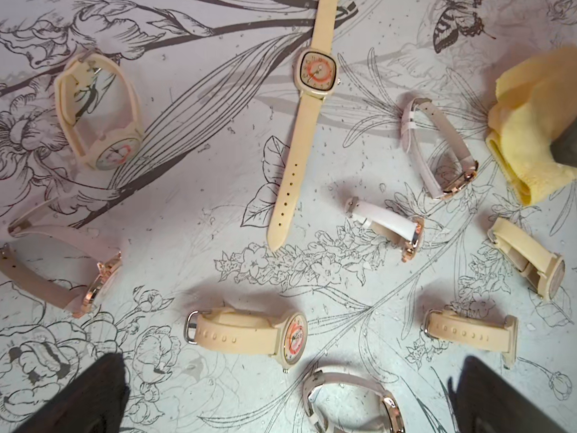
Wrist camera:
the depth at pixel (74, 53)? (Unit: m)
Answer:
0.222 m
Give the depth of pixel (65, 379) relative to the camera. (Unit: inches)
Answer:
8.4 in
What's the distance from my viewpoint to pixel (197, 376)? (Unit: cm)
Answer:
22.8 cm
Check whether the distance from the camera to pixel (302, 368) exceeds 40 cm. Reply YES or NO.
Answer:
NO
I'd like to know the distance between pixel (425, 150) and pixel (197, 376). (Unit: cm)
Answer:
23.1 cm
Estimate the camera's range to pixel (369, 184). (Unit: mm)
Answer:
261 mm
